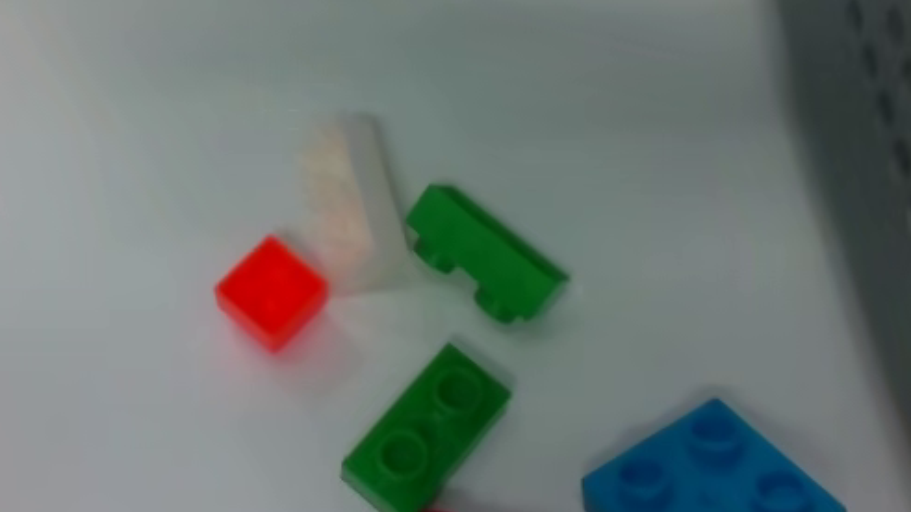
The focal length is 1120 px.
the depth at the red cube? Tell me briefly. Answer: Looks like 21.6 cm.
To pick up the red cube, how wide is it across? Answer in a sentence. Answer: That'd be about 1.8 cm.
